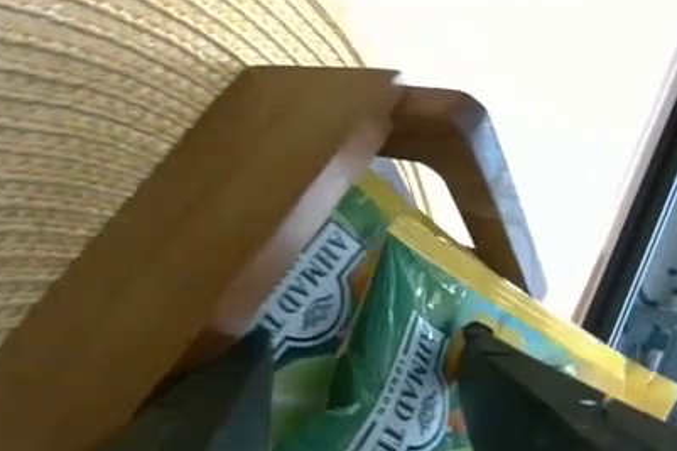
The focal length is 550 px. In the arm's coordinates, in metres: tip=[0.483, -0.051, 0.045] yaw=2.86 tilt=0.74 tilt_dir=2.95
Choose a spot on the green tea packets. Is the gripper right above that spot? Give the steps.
Green tea packets: at (402, 387)
Where the gripper would land: (376, 360)
Error right in the picture ~ 0.002 m
Error up in the picture ~ -0.005 m
Picture right, in the arm's axes = (cos(yaw), sin(yaw)) = (cos(2.86), sin(2.86)) = (-0.961, 0.278)
Picture up, in the arm's axes = (-sin(yaw), cos(yaw)) = (-0.278, -0.961)
Move = error right * picture right + error up * picture up = 0.002 * (-0.961, 0.278) + (-0.005) * (-0.278, -0.961) = (-0.001, 0.005) m
Target = tip + move = (0.483, -0.051) + (-0.001, 0.005) = (0.482, -0.046) m
Distance to move = sqrt((-0.001)**2 + 0.005**2) = 0.005 m
Lined up (within 0.02 m)? 0.005 < 0.02, so yes
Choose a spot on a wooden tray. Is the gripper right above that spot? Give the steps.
Wooden tray: at (267, 220)
Where the gripper would land: (376, 360)
Error right in the picture ~ -0.020 m
Error up in the picture ~ 0.031 m
Picture right, in the arm's axes = (cos(yaw), sin(yaw)) = (cos(2.86), sin(2.86)) = (-0.961, 0.278)
Picture up, in the arm's axes = (-sin(yaw), cos(yaw)) = (-0.278, -0.961)
Move = error right * picture right + error up * picture up = -0.020 * (-0.961, 0.278) + 0.031 * (-0.278, -0.961) = (0.011, -0.035) m
Target = tip + move = (0.483, -0.051) + (0.011, -0.035) = (0.494, -0.086) m
Distance to move = sqrt(0.011**2 + (-0.035)**2) = 0.037 m
Lined up (within 0.02 m)? 0.037 >= 0.02, so no
